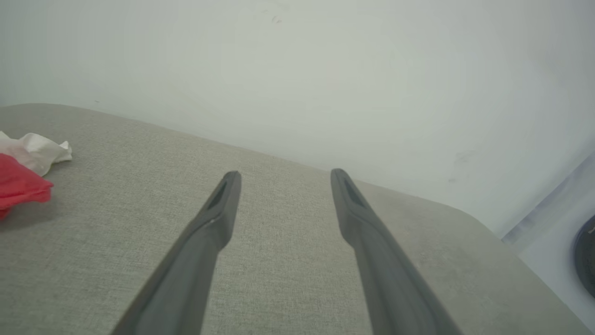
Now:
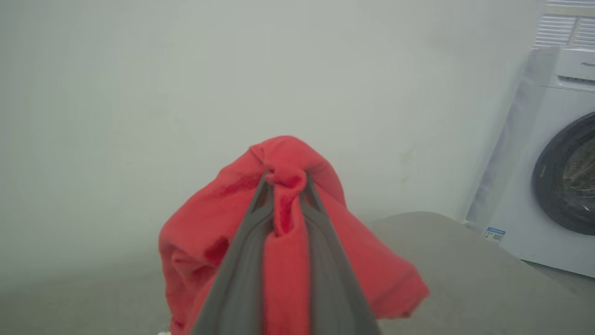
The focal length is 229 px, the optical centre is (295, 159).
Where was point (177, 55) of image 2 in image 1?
out of view
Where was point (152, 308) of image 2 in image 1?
[222, 159]
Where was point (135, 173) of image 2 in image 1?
[222, 66]
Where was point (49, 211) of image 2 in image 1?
[144, 73]
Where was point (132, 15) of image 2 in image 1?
out of view
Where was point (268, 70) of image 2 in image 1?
[364, 11]
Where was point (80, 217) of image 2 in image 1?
[165, 88]
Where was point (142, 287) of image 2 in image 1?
[213, 147]
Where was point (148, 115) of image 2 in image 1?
[251, 17]
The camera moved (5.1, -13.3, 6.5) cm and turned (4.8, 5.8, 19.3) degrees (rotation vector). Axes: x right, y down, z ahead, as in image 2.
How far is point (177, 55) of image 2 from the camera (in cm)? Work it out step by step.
In image 1: out of view, so can't triangulate
Depth by eye ≈ 44.1 cm
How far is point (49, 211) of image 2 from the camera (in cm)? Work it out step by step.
In image 1: (144, 73)
Lens distortion: too large to triangulate
Depth by eye ≈ 45.2 cm
